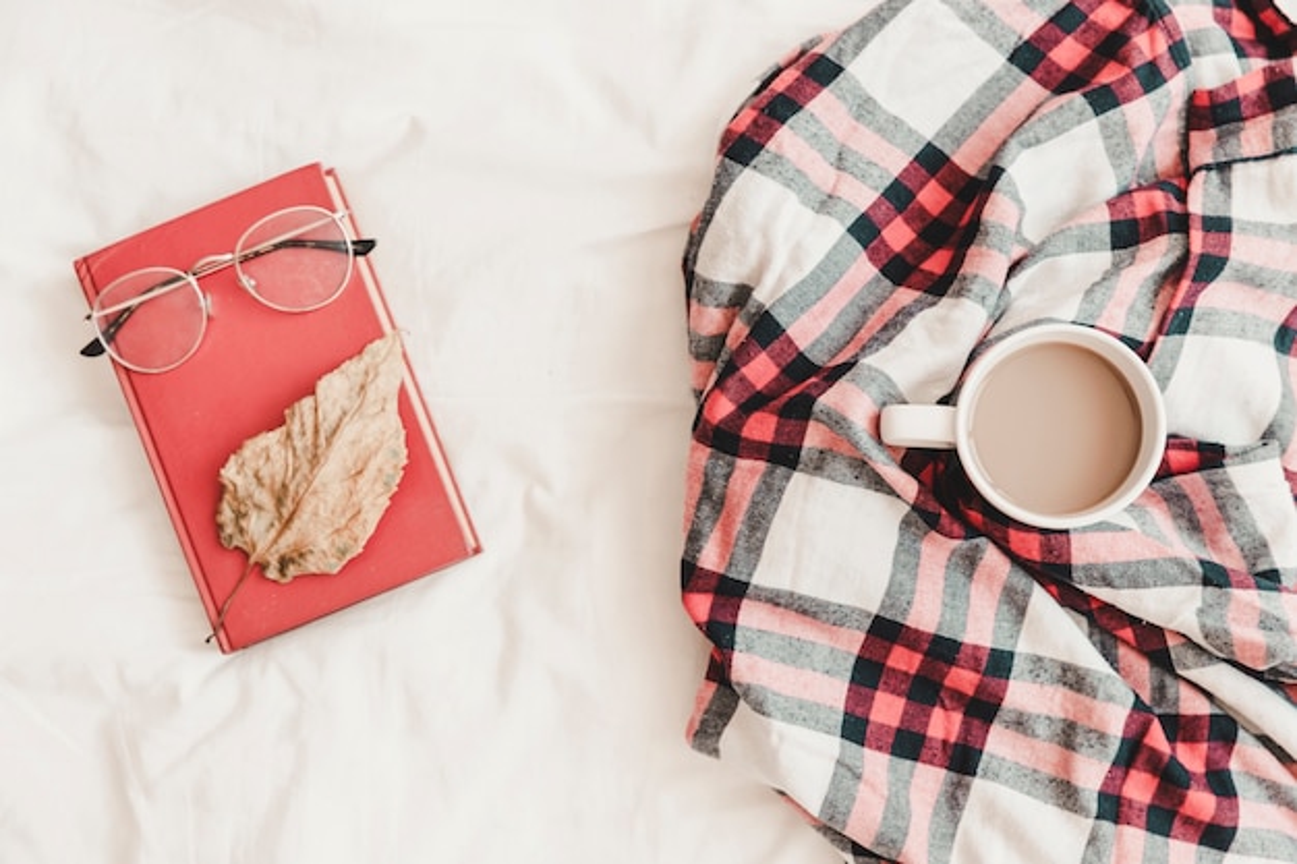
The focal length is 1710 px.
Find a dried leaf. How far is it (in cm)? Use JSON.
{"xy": [320, 471], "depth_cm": 74.9}
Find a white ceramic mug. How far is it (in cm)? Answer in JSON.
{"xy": [1047, 425], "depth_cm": 69.6}
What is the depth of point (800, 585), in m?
0.728
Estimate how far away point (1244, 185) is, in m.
0.732
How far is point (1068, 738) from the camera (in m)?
0.718
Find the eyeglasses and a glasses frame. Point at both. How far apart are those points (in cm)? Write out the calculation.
Eyeglasses: pixel (183, 307), depth: about 77.3 cm
Glasses frame: pixel (222, 264), depth: about 77.4 cm
Gap across the image: about 2.6 cm
Depth gap = 77.4 - 77.3 = 0.1 cm
Total distance = sqrt(gap across the image^2 + depth gap^2) = sqrt(2.6^2 + 0.1^2) = 2.6 cm
